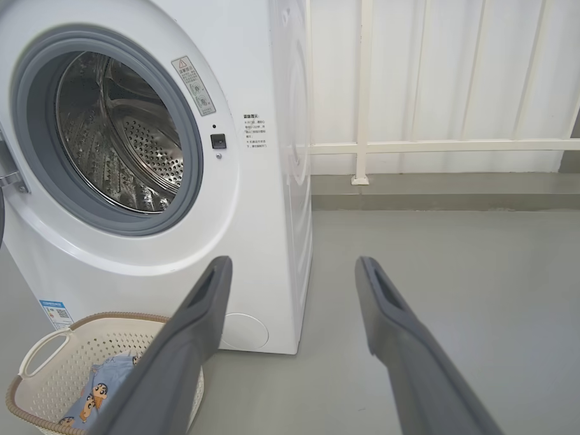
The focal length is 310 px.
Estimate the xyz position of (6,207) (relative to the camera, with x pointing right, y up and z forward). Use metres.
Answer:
(-0.511, 0.017, 0.537)

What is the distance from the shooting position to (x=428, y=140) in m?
1.16

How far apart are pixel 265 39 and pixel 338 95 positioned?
819mm

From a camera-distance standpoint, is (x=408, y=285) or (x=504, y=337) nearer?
(x=504, y=337)

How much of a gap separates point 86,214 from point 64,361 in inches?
10.68

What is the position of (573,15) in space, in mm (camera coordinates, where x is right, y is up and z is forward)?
(877, 624, 918)

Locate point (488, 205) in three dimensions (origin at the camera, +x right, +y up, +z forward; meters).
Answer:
(0.690, 0.043, 1.092)

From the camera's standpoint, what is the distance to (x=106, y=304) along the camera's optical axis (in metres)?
0.62

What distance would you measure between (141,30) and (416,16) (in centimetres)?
93.8

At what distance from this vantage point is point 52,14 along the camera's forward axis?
0.39 m

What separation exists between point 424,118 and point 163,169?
2.969 feet

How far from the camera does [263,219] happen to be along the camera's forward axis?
18.73 inches

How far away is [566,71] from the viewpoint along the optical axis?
991 millimetres

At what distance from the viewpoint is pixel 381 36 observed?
3.364 ft

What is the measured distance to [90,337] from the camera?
592mm

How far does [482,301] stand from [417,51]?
2.652ft

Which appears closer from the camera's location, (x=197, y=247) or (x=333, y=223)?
(x=197, y=247)

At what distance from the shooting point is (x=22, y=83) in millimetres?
448

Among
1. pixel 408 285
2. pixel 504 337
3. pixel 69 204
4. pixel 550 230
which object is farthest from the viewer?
pixel 550 230

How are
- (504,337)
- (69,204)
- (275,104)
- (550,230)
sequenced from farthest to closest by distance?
(550,230) > (504,337) > (69,204) > (275,104)

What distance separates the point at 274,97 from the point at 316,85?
79.7 cm

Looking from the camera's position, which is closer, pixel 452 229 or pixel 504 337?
pixel 504 337

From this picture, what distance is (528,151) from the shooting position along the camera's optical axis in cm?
117.5
